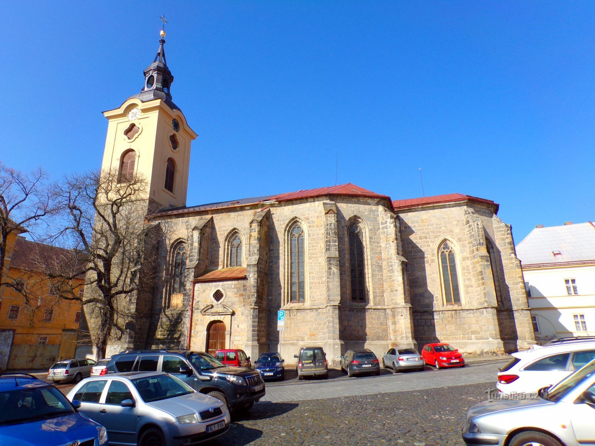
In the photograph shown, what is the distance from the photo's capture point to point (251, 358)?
64.3 ft

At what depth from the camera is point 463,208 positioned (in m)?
23.9

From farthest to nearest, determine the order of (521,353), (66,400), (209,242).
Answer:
1. (209,242)
2. (521,353)
3. (66,400)

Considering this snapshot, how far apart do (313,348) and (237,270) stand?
27.9 ft

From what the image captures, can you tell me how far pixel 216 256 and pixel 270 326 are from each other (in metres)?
6.48

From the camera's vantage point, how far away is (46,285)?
24375mm

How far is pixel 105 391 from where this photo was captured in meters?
6.88

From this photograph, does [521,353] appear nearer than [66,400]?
No

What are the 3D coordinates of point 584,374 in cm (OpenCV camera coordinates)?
(385, 203, 484)

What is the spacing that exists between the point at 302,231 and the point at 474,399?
49.8ft

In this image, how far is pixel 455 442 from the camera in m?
6.23

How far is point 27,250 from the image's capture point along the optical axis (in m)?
32.3

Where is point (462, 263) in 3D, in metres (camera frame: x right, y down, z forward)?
(10.53, 2.58, 23.12)

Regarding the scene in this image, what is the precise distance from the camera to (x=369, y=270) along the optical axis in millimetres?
22328

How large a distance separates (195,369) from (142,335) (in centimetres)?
1718

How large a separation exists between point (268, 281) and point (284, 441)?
1601 centimetres

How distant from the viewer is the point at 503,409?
470cm

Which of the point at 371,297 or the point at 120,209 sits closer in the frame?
the point at 371,297

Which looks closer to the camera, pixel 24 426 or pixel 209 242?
pixel 24 426

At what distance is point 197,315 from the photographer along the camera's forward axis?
22266 millimetres

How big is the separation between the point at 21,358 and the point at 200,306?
1851 cm

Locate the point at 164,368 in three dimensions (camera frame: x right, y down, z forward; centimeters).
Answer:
(-343, 375, 930)

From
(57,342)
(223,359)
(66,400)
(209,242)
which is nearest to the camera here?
(66,400)
